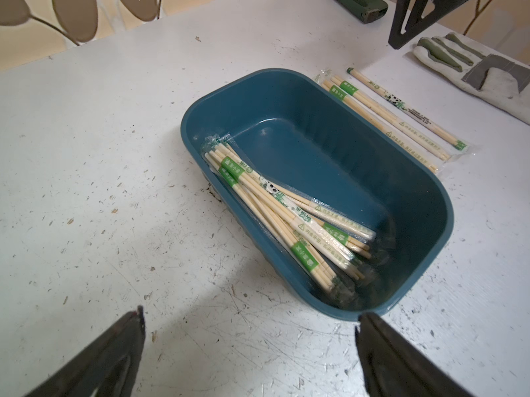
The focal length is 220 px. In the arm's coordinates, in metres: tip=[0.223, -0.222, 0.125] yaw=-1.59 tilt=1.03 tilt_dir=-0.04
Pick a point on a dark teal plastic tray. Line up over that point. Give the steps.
Dark teal plastic tray: at (289, 124)
Where the gripper would land: (247, 335)
Error right in the picture: about 0.055 m
Error up in the picture: about 0.235 m
Picture right, in the arm's axes = (cos(yaw), sin(yaw)) = (cos(-1.59), sin(-1.59)) = (-0.019, -1.000)
Picture up, in the arm's axes = (-sin(yaw), cos(yaw)) = (1.000, -0.019)
Move = error right * picture right + error up * picture up = 0.055 * (-0.019, -1.000) + 0.235 * (1.000, -0.019) = (0.234, -0.059) m
Target = tip + move = (0.223, -0.222) + (0.234, -0.059) = (0.457, -0.281) m
Distance to move = sqrt(0.234^2 + (-0.059)^2) = 0.241 m
Already lined up (within 0.02 m)? 0.241 >= 0.02, so no
